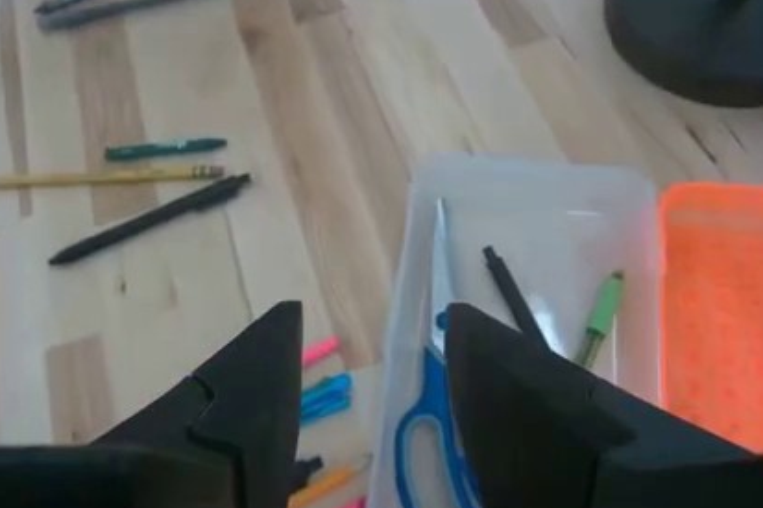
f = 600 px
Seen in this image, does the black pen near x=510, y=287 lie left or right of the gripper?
right
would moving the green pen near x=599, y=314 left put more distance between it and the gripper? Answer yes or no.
No.
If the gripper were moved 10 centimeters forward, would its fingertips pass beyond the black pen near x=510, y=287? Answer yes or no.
No.
